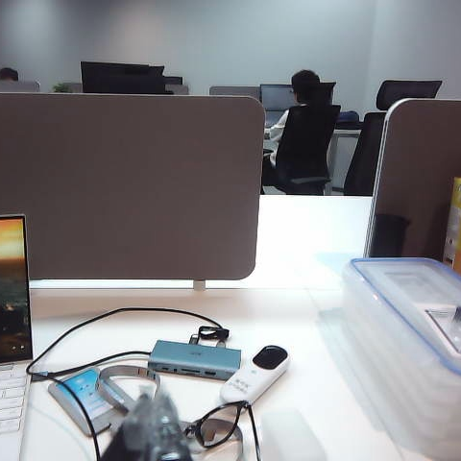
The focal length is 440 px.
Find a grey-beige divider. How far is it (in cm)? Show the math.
Pixel: (72, 183)
Edges: (69, 279), (71, 95)
Size in pixels = √((71 − 69)² + (279 − 95)²) = 184 px
Real size ≈ 31.5 cm
Depth = focal length × real size / size in pixels = 440 × 31.5 / 184 = 75.3 cm
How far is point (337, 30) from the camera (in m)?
4.264
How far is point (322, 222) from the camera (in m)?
1.211
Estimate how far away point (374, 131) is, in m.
2.306
